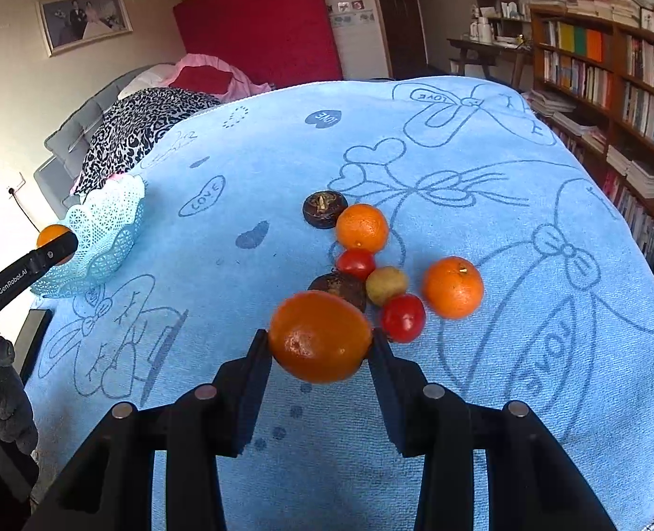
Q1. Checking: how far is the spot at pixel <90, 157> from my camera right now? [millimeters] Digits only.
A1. 1212

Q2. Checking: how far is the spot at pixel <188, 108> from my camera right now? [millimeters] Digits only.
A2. 1212

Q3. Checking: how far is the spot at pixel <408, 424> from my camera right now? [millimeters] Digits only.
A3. 65

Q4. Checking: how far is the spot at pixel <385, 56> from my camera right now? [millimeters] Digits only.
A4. 2910

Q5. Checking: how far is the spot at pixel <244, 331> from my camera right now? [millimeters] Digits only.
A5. 198

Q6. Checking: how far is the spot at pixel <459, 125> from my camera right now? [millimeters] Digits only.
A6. 330

